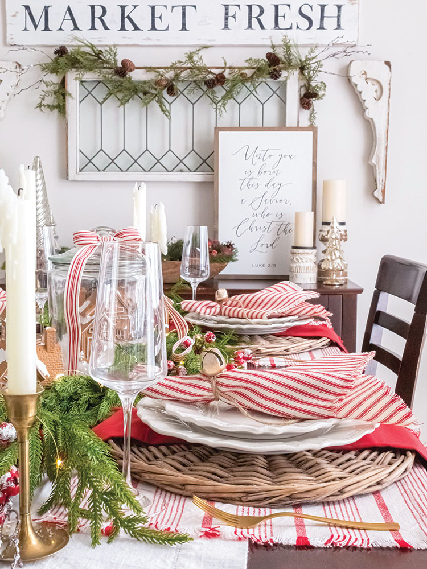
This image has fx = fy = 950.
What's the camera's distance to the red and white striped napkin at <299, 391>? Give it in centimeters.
Around 111.3cm.

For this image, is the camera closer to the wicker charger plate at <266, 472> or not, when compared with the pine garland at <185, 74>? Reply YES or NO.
YES

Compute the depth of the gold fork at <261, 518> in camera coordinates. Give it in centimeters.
The depth is 95.6cm.

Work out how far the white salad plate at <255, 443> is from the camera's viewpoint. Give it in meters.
Around 1.068m.

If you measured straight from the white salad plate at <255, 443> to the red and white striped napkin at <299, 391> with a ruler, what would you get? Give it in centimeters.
8.9cm or so.

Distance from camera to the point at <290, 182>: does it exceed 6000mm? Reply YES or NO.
NO

